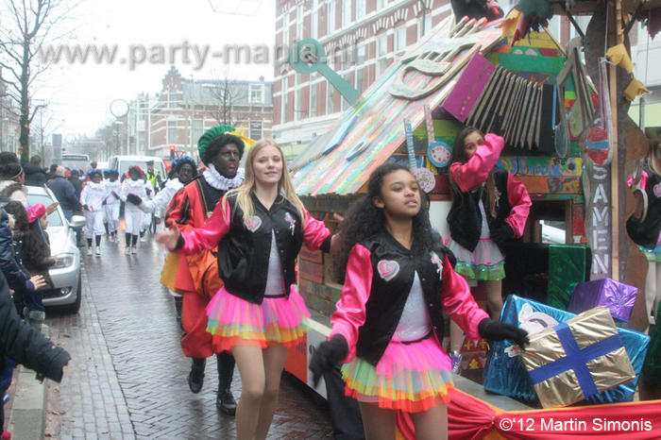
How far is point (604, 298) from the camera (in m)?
3.551
